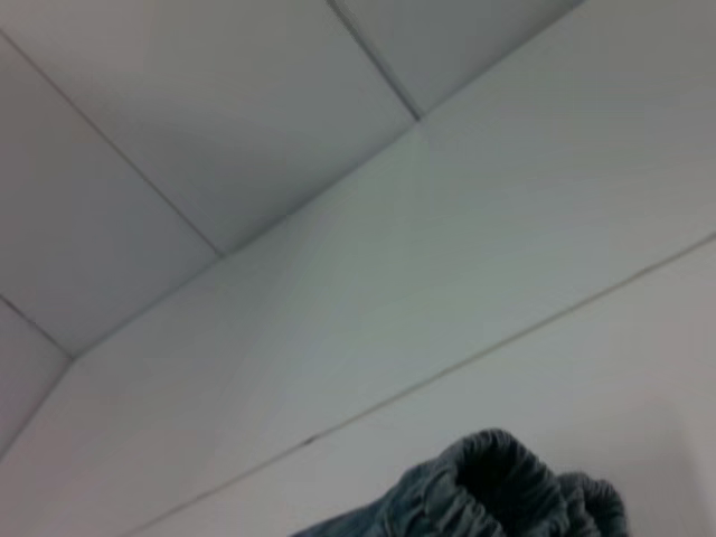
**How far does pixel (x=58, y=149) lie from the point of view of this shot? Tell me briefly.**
Depth: 980 millimeters.

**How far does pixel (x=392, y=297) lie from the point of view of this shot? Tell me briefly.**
Depth: 574 millimeters.

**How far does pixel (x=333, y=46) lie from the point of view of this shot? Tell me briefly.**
Depth: 865 millimeters.

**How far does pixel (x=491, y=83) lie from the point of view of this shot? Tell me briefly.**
Depth: 845 millimeters.

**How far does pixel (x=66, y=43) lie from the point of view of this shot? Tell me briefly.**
Depth: 895 millimeters.

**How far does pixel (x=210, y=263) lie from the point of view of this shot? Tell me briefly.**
Depth: 1059 millimeters.

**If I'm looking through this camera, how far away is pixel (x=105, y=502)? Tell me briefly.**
Depth: 647 millimeters.

